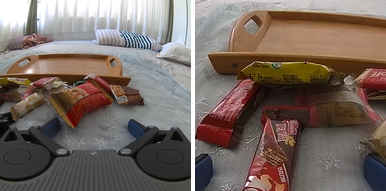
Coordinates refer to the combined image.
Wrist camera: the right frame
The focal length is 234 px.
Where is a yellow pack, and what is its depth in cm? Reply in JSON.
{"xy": [287, 74], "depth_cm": 18.3}
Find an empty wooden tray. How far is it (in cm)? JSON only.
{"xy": [341, 45], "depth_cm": 33.5}
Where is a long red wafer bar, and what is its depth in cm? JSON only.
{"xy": [273, 163], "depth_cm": 13.2}
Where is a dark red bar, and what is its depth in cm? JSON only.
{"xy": [229, 116], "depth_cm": 16.9}
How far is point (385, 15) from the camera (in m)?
0.545
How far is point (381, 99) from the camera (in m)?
0.211
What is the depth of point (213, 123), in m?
0.170
